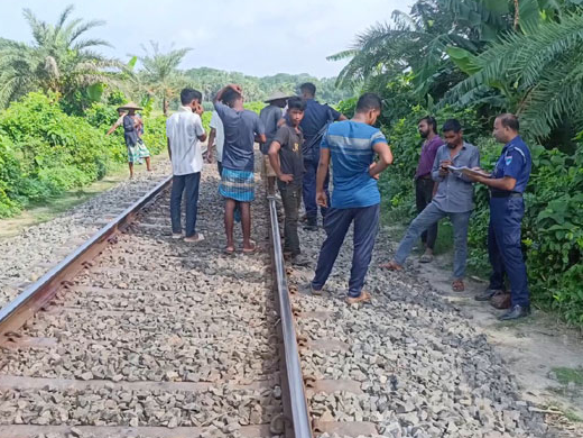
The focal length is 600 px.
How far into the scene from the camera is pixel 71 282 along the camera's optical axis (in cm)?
550

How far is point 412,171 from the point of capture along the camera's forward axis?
10404 mm

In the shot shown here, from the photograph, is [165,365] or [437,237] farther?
[437,237]

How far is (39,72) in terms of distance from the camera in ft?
71.9

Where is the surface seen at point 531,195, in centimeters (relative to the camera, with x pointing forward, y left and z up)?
(621, -249, 24)

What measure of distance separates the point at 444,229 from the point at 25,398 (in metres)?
6.15

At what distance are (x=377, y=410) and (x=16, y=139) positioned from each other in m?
10.9

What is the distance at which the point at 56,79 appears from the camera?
71.4 ft

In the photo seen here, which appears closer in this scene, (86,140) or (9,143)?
(9,143)

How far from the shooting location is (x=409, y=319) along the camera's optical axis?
503cm

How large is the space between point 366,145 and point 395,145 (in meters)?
7.41

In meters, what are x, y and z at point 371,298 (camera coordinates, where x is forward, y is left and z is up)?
(5.53, -0.74, -0.73)

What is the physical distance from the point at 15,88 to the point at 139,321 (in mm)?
20333

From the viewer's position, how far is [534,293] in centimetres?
568

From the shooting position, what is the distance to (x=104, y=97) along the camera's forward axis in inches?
915

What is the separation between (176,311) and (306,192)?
4.02 meters

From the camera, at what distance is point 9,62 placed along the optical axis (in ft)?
71.0

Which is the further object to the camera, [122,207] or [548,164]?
[122,207]

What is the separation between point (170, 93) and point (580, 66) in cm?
3910

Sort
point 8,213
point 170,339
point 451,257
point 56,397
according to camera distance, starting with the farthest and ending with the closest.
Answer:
point 8,213 > point 451,257 > point 170,339 > point 56,397

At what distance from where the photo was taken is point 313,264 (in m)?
6.62

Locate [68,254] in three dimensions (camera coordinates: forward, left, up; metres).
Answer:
(6.40, 2.41, -0.38)

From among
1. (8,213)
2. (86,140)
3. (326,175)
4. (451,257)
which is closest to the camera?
(326,175)
